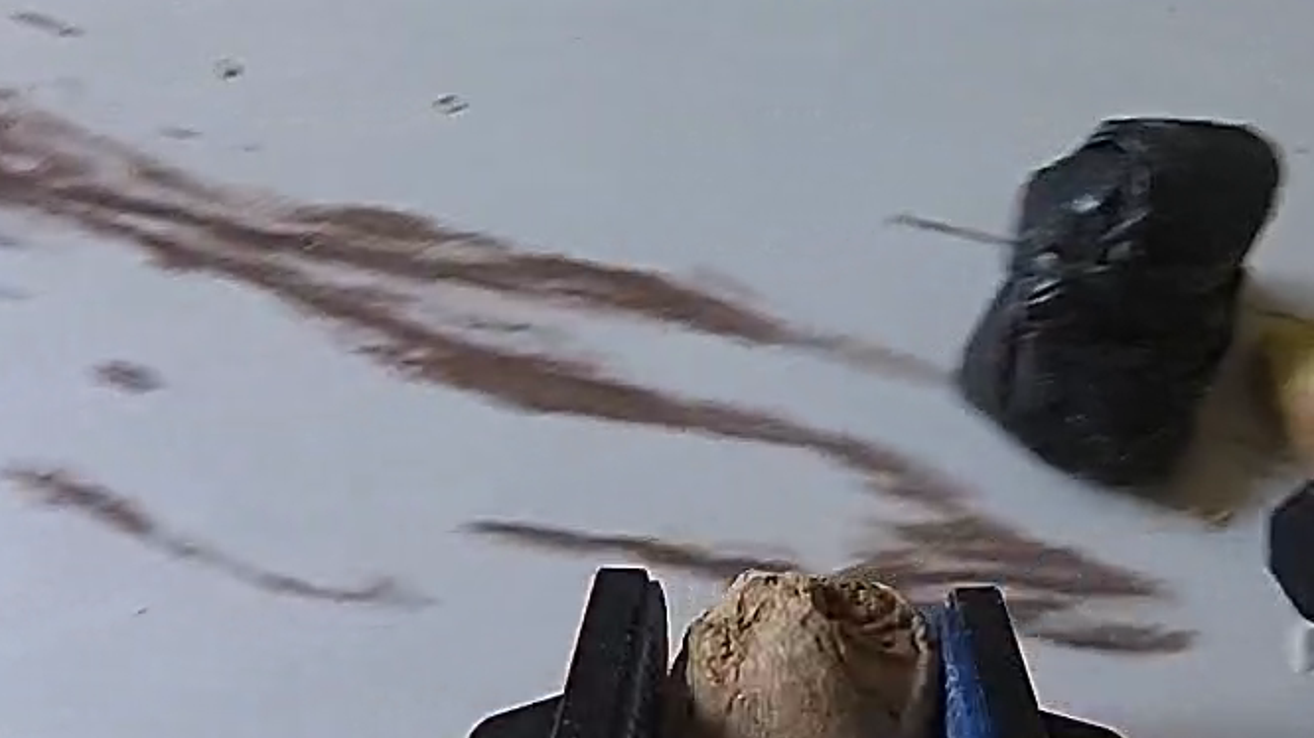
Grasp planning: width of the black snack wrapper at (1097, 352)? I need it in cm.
Just about 3.8 cm.
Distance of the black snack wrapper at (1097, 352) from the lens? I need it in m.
The depth is 0.188 m.
